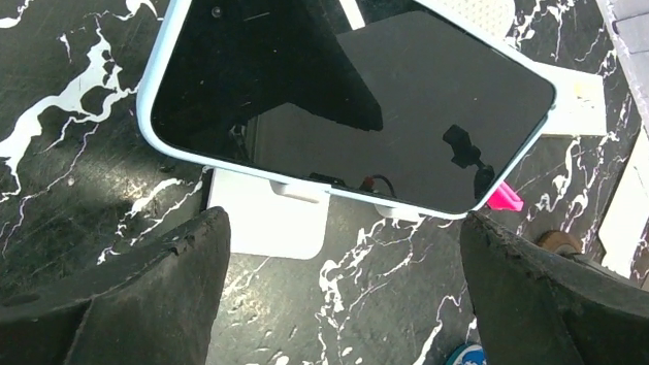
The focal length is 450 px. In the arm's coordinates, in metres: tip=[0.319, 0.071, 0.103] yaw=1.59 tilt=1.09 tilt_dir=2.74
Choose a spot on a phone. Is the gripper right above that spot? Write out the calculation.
Phone: at (324, 85)
Going straight down, the gripper lands at: (239, 212)
Error right in the image ~ -0.013 m (as if seen from straight overhead; perspective puts the point's pixel right of the landing spot)
Error up in the image ~ 0.042 m
Image right, in the arm's axes = (cos(yaw), sin(yaw)) = (cos(1.59), sin(1.59)) = (-0.019, 1.000)
Image up, in the arm's axes = (-sin(yaw), cos(yaw)) = (-1.000, -0.019)
Move = error right * image right + error up * image up = -0.013 * (-0.019, 1.000) + 0.042 * (-1.000, -0.019) = (-0.042, -0.014) m
Goal = tip + move = (0.319, 0.071) + (-0.042, -0.014) = (0.277, 0.057) m
Distance to move = sqrt((-0.042)**2 + (-0.014)**2) = 0.044 m
Lined up (within 0.02 m)? 0.044 >= 0.02, so no
